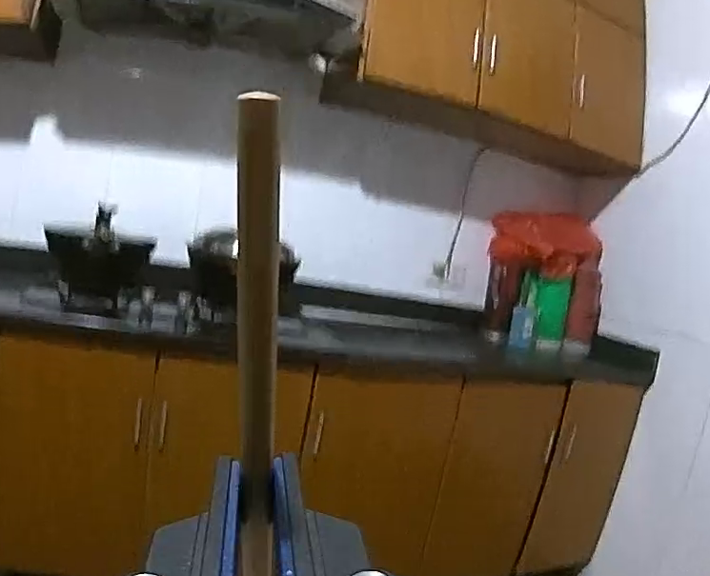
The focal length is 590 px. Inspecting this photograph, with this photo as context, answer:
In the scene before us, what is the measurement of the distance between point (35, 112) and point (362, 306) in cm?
127.5

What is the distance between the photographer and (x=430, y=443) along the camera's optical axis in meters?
1.55

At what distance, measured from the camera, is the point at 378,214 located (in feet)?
6.70

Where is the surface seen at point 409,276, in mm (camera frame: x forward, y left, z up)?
(2104, -195, 42)

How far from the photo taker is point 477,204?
2.17 m

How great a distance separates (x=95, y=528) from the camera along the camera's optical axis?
1.27 metres

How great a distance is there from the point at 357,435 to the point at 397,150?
1.04 meters

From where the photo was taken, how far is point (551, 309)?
2.05 metres

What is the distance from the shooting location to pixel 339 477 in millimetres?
1476

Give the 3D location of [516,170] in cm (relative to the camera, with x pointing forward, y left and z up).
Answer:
(221.6, -63.7, 45.7)

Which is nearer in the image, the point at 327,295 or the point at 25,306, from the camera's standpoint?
the point at 25,306

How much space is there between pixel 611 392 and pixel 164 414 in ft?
4.48

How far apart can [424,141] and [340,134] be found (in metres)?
0.32

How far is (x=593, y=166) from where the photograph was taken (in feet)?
6.88

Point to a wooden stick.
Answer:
(259,317)

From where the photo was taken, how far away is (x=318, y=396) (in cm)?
142.7

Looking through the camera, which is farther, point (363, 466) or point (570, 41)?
point (570, 41)

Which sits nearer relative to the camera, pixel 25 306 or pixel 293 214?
pixel 25 306
